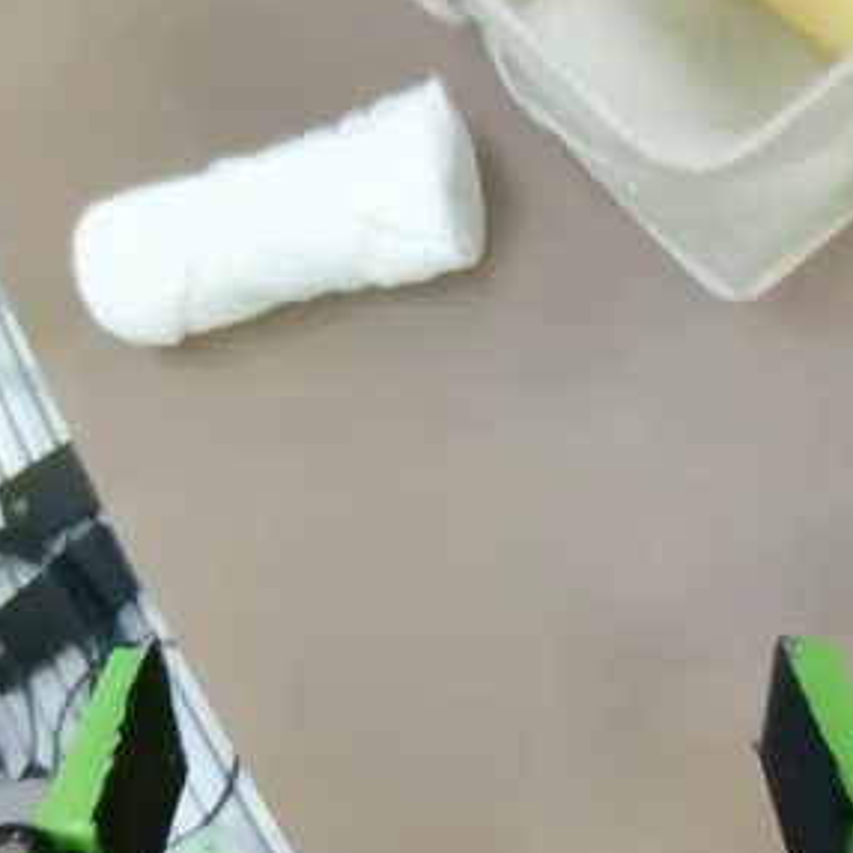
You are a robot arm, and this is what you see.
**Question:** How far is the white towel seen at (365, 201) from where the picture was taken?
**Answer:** about 0.495 m

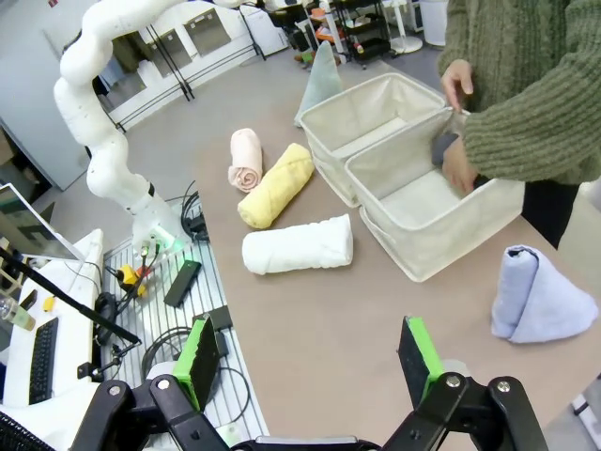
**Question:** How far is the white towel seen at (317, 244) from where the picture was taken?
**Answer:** about 0.608 m

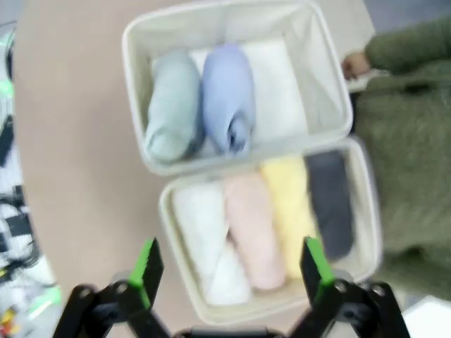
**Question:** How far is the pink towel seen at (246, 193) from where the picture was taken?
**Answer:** about 0.363 m

